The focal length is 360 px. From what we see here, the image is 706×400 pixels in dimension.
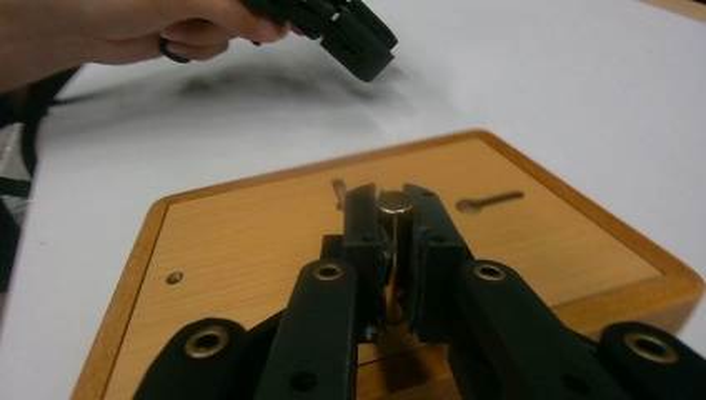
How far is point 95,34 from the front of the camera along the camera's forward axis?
211 millimetres

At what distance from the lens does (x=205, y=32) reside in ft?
0.736

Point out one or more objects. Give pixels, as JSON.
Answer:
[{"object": "short brass-coloured metal pin", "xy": [395, 204]}]

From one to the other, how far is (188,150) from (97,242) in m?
0.074

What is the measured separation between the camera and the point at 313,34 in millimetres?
210

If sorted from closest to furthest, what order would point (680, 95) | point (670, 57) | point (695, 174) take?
point (695, 174) < point (680, 95) < point (670, 57)

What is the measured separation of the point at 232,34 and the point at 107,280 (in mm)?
161

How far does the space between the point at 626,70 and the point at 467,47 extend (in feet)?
0.374

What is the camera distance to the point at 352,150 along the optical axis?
0.218 m

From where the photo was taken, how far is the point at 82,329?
15.2 cm

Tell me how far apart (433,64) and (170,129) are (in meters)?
0.198

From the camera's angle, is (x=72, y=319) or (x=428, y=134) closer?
(x=72, y=319)

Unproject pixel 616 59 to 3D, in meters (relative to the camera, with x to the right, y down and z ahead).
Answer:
(0.197, -0.105, 0.268)

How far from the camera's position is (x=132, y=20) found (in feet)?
0.667

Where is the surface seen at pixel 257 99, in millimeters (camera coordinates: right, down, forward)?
(-69, -73, 263)

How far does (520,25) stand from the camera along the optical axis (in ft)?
1.036

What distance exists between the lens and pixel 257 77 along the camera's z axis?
0.931 ft

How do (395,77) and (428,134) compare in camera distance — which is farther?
(395,77)
